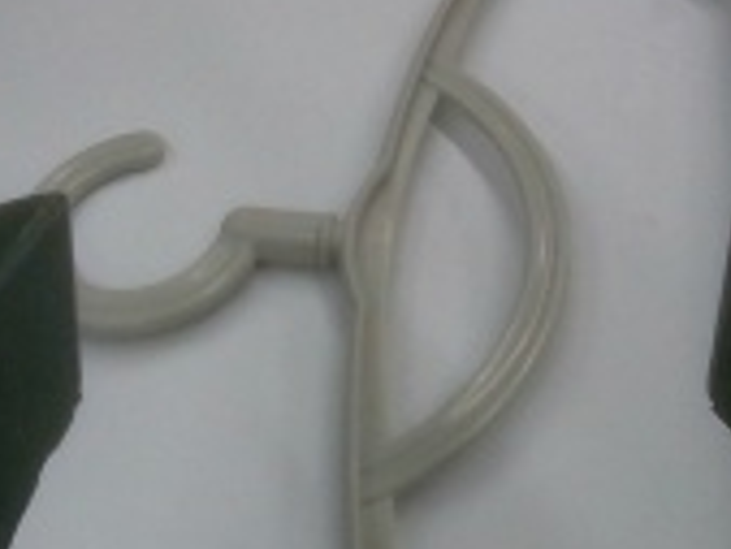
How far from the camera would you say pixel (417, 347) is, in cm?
21.6
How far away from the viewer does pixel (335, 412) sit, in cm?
20.8
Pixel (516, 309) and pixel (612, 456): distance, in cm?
3.7
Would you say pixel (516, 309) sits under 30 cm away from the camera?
Yes
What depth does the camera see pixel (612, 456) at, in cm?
20.2
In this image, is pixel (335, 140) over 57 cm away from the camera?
No
